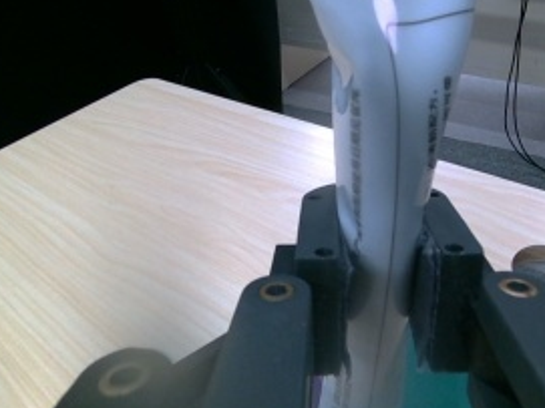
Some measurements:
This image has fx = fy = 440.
Input: Is there a white tube in view? Reply YES or NO.
Output: YES.
Input: Distance of point (459, 352) from the lens? Measure in meters. Round it.
Output: 0.08 m.
Input: Which is closer to where the photo was taken from, point (33, 390) or point (222, 133)?
Output: Point (33, 390) is closer.
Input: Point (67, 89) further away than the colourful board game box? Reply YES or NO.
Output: No colourful board game box in view, so I can't say.
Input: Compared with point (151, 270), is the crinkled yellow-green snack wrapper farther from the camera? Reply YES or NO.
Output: I don't see a crinkled yellow-green snack wrapper.
